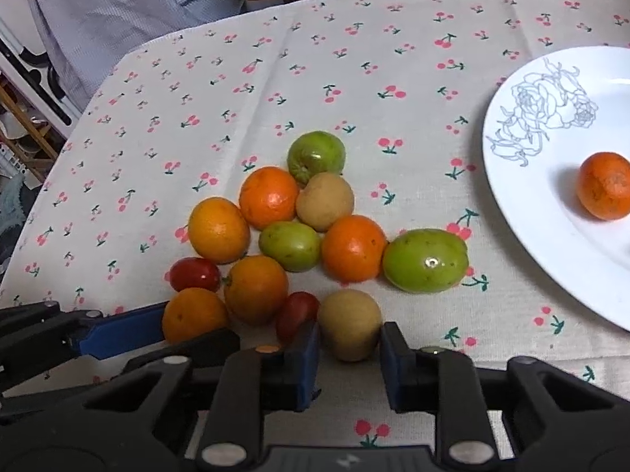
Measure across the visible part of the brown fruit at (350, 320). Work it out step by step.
Actual size ≈ 2.9 cm
Opposite edges: (341, 289), (363, 360)
Size in pixels = √((363 − 341)² + (360 − 289)²) = 74 px
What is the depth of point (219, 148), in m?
0.272
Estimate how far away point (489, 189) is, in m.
0.206
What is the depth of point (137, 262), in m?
0.236
